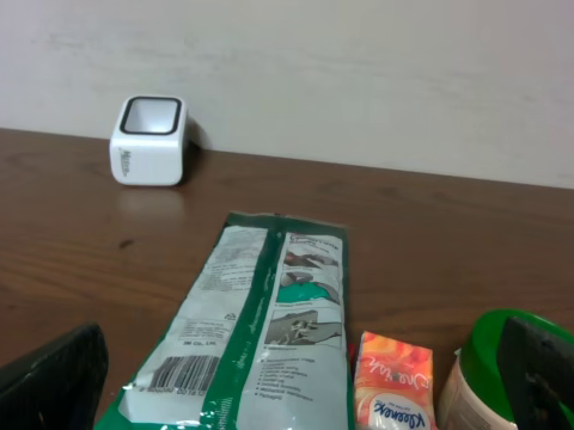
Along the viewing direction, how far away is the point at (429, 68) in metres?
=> 0.535 m
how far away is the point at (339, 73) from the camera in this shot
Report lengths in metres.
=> 0.551 m
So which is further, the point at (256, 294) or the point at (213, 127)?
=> the point at (213, 127)
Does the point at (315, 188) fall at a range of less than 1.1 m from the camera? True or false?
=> true
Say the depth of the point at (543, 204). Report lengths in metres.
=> 0.547 m
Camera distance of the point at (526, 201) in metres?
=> 0.551 m
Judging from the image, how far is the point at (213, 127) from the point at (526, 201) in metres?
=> 0.482 m
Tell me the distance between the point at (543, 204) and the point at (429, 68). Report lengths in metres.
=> 0.256 m
